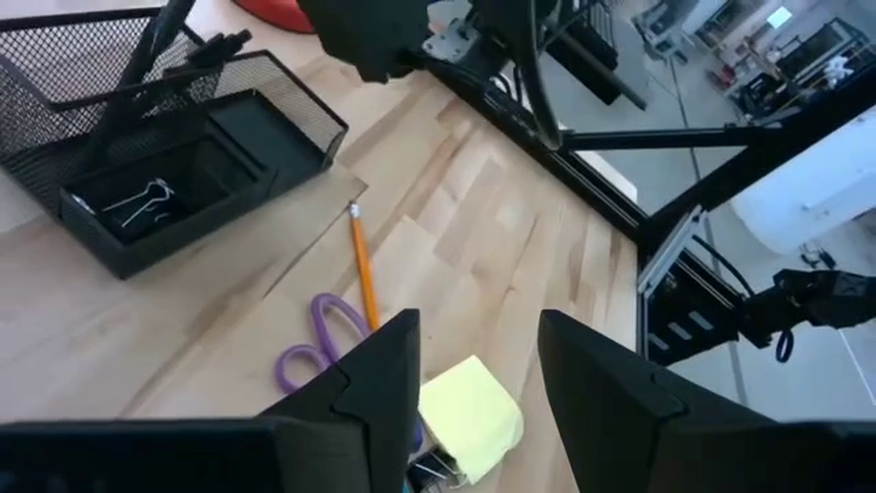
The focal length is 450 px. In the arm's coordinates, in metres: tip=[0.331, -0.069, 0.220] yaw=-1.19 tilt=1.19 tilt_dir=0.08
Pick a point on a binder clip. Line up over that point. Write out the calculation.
Binder clip: at (149, 200)
Where the gripper would land: below the image
Gap right in the image ~ -0.111 m
Gap up in the image ~ 0.170 m
Image right, in the arm's axes = (cos(yaw), sin(yaw)) = (cos(-1.19), sin(-1.19)) = (0.372, -0.928)
Image up, in the arm's axes = (-sin(yaw), cos(yaw)) = (0.928, 0.372)
Move = gap right * image right + gap up * image up = -0.111 * (0.372, -0.928) + 0.170 * (0.928, 0.372) = (0.116, 0.166) m
Goal = tip + move = (0.331, -0.069) + (0.116, 0.166) = (0.447, 0.097) m
Distance to move = sqrt(0.116**2 + 0.166**2) = 0.203 m
Lined up before moving (within 0.02 m)? 0.203 >= 0.02, so no
